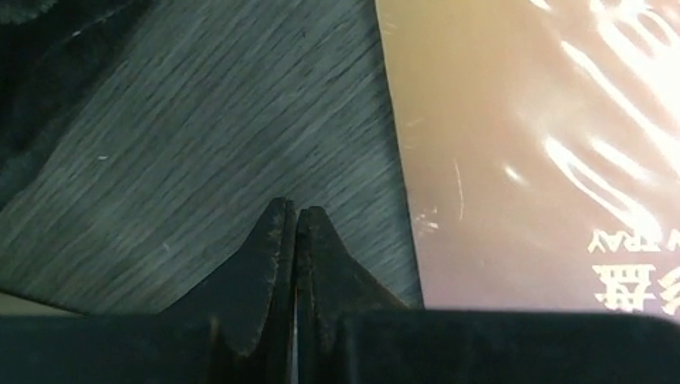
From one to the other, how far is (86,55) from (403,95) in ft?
0.267

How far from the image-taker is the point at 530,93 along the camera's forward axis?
0.463ft

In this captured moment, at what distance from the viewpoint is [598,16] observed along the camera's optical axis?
0.130 metres

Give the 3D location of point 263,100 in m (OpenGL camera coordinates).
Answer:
(-0.022, 0.026, -0.169)

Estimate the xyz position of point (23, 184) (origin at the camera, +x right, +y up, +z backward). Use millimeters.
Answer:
(-103, 2, -192)

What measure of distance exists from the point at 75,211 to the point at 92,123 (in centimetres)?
3.6

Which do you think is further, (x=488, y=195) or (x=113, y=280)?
(x=113, y=280)

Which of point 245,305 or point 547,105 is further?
point 547,105

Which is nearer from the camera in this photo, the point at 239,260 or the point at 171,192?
the point at 239,260

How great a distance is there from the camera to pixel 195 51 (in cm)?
16.7

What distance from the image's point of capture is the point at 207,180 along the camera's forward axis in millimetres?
186

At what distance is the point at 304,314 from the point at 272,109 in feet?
0.315

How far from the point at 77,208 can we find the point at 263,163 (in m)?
0.073

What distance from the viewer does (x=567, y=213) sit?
152mm

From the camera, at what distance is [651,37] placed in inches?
5.12

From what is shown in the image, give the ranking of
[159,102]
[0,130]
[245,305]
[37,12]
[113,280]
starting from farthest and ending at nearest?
[113,280], [159,102], [0,130], [37,12], [245,305]

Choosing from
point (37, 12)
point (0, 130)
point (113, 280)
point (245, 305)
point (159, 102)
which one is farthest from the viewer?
point (113, 280)

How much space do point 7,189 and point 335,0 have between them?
0.390 ft

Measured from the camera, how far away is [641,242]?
151 mm

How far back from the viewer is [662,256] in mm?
151

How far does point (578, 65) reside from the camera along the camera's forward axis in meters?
0.136

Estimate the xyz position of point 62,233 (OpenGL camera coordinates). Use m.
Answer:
(-0.098, -0.015, -0.211)
